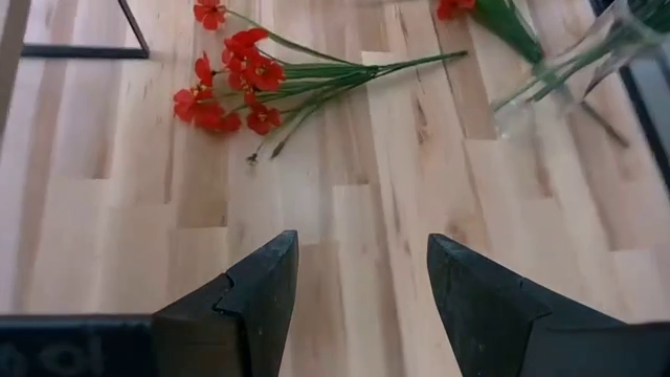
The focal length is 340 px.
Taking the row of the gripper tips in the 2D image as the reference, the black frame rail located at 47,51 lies above it.
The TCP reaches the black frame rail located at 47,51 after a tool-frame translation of 26 centimetres left, 7 centimetres up and 21 centimetres forward.
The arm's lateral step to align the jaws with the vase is 19 centimetres right.
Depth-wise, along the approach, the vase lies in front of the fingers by 16 centimetres.
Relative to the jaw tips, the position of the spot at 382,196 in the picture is higher.
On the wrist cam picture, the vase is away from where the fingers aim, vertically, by 8 centimetres up.
